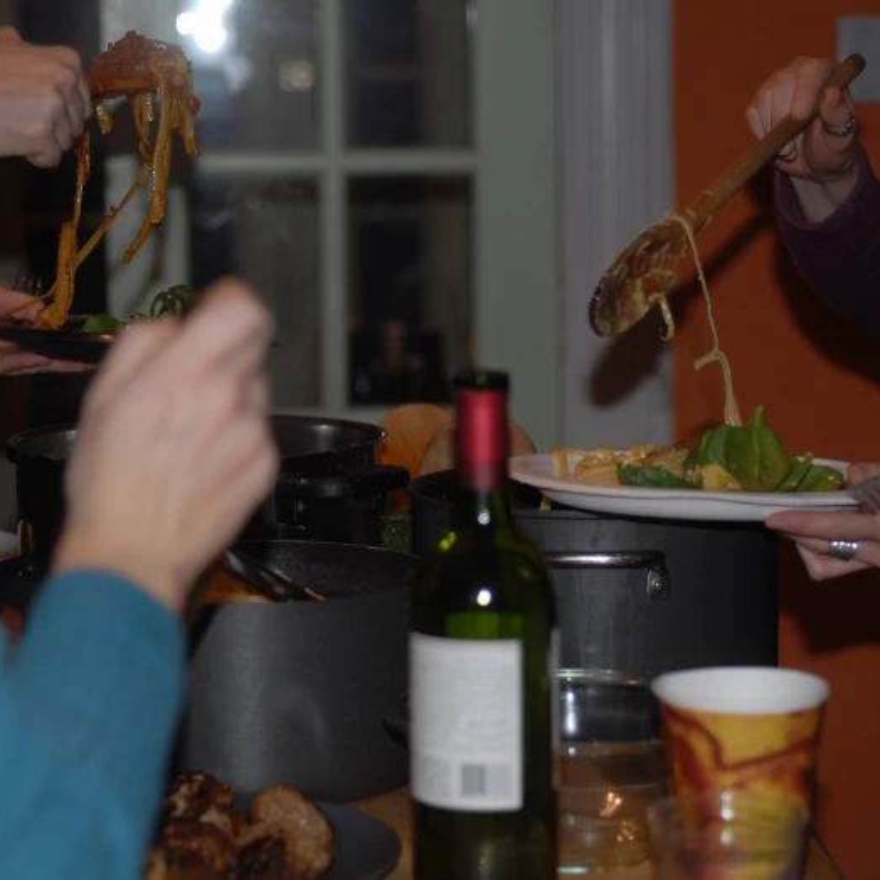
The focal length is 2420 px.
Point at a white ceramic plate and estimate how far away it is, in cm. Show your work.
Location: (672, 498)
Edges: (510, 475), (853, 505)
Apparent size = √((853 − 510)² + (505 − 475)²) = 344 px
Physical size ≈ 24.7 cm
Depth = focal length × physical size ÷ apparent size = 2420 × 24.7 ÷ 344 = 173.8 cm
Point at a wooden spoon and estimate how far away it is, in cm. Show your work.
Location: (672, 241)
Edges: (594, 332), (860, 56)
Apparent size = √((860 − 594)² + (332 − 56)²) = 383 px
Physical size ≈ 31.9 cm
Depth = focal length × physical size ÷ apparent size = 2420 × 31.9 ÷ 383 = 201.6 cm
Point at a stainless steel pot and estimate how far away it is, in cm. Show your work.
Location: (638, 583)
Edges: (413, 512), (776, 626)
Apparent size = √((776 − 413)² + (626 − 512)²) = 380 px
Physical size ≈ 26.7 cm
Depth = focal length × physical size ÷ apparent size = 2420 × 26.7 ÷ 380 = 170.0 cm
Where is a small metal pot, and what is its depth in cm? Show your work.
Location: (295, 507)
Edges: (19, 490), (406, 480)
Apparent size = √((406 − 19)² + (490 − 480)²) = 387 px
Physical size ≈ 29.4 cm
Depth = focal length × physical size ÷ apparent size = 2420 × 29.4 ÷ 387 = 183.8 cm
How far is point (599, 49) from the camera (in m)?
2.948
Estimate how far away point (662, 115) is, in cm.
292.7
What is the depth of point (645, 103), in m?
2.931
